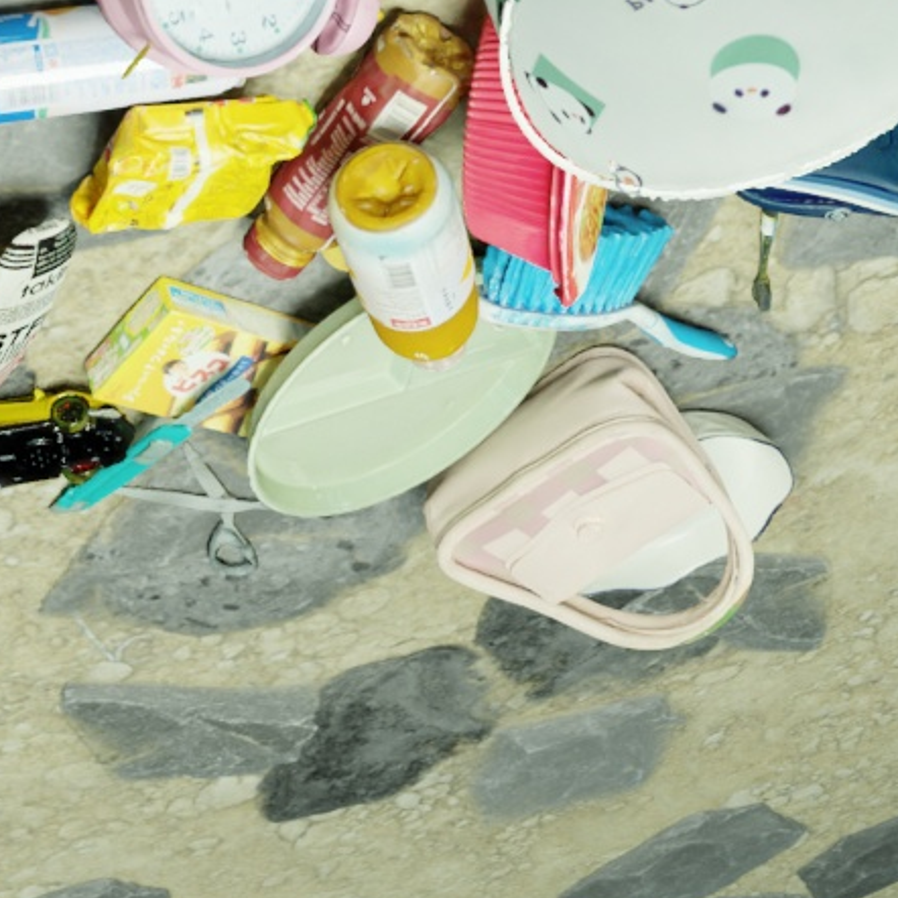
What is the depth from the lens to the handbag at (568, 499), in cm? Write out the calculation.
Opposite edges: (505, 419), (707, 634)
Physical span across the view ≈ 20.9 cm
Span in pixels = √((707 − 505)² + (634 − 419)²) = 295 px
Focal length ≈ 1860 px
Distance from the camera = focal length × physical span ÷ span in pixels = 1860 × 20.9 ÷ 295 = 131.8 cm
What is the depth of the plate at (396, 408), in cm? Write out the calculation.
Opposite edges: (259, 389), (533, 387)
Physical span across the view ≈ 17.7 cm
Span in pixels = √((533 − 259)² + (389 − 387)²) = 274 px
Distance from the camera = focal length × physical span ÷ span in pixels = 1860 × 17.7 ÷ 274 = 120.2 cm
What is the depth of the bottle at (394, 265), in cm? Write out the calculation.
Opposite edges: (376, 142), (433, 362)
Physical span across the view ≈ 12.6 cm
Span in pixels = √((433 − 376)² + (362 − 142)²) = 227 px
Distance from the camera = focal length × physical span ÷ span in pixels = 1860 × 12.6 ÷ 227 = 103.2 cm
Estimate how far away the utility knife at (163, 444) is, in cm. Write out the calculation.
Opposite edges: (57, 511), (248, 369)
Physical span across the view ≈ 15.2 cm
Span in pixels = √((248 − 57)² + (511 − 369)²) = 238 px
Distance from the camera = focal length × physical span ÷ span in pixels = 1860 × 15.2 ÷ 238 = 118.8 cm
